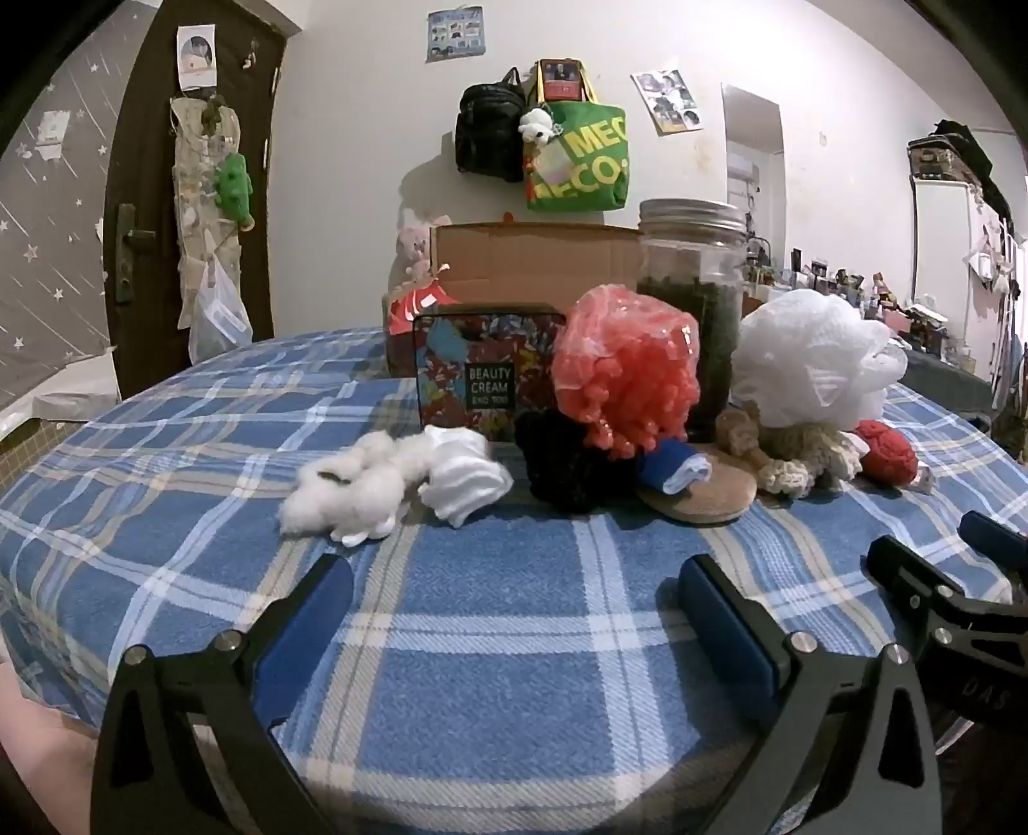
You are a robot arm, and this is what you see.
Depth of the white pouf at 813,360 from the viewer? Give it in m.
0.126 meters.

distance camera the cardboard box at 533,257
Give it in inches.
18.8 inches.

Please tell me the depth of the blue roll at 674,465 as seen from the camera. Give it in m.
0.129 meters.

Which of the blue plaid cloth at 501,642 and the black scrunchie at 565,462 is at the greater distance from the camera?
The black scrunchie.

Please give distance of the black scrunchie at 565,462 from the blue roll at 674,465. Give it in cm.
3.9 centimeters.

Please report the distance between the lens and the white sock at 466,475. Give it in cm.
13.0 centimeters.

